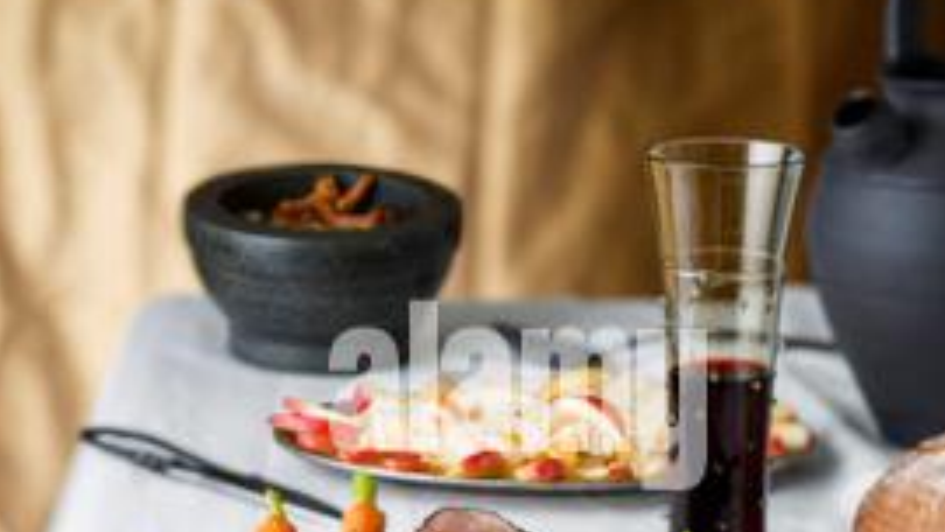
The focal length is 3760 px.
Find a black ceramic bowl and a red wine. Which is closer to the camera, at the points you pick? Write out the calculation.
Black ceramic bowl: at (316, 264), depth ≈ 206.2 cm
Red wine: at (726, 467), depth ≈ 163.8 cm
Compare the depths: 163.8 < 206.2
Closer: red wine
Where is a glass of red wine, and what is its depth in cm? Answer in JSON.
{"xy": [722, 351], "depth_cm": 162.4}
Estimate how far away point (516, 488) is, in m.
1.789
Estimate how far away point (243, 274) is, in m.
2.077
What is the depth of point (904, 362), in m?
1.895
